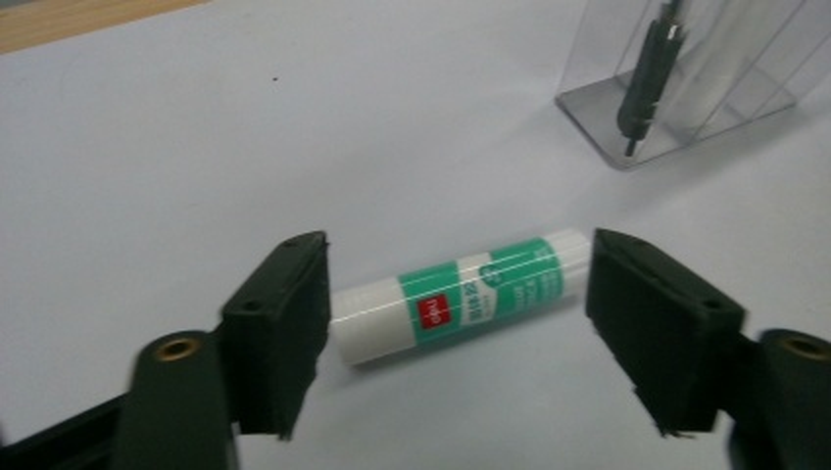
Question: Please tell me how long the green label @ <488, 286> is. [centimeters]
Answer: 6 cm, roughly.

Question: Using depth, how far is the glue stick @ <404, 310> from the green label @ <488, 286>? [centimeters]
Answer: Roughly 3 cm in a straight line.

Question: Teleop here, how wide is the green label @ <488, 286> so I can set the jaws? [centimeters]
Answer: 2 cm, roughly.

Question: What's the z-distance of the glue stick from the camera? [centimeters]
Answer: 14 cm or so.

